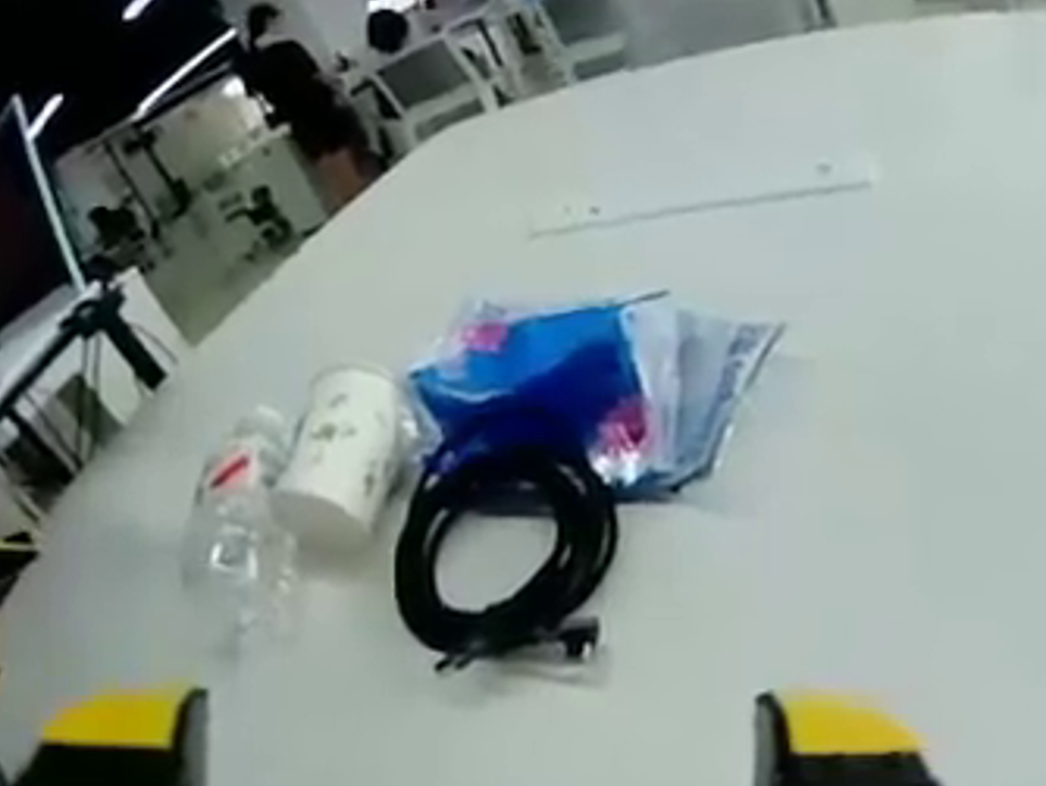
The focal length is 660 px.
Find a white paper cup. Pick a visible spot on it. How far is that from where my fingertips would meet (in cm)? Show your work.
Where the fingertips would meet: at (526, 679), depth: about 12.8 cm
White paper cup: at (342, 465), depth: about 31.5 cm
Forward = object depth - fingertip depth = 31.5 - 12.8 = 18.7 cm
Right of the fingertips: about -7.4 cm
Down from the fingertips: about -2.9 cm
Straight-line distance = sqrt(forward^2 + right^2 + down^2) = sqrt(18.7^2 + (-7.4)^2 + (-2.9)^2) = 20.3 cm
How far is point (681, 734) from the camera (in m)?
0.188
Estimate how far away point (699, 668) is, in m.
0.203
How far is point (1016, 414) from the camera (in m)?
0.205
